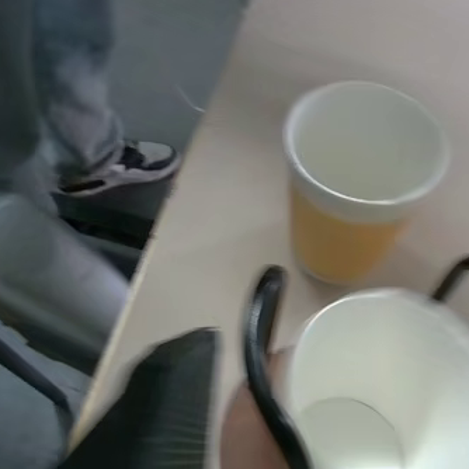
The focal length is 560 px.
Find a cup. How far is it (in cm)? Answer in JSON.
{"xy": [368, 152], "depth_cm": 28.4}
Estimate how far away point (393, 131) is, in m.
0.27
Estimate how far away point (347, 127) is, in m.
0.27
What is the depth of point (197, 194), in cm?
32.6
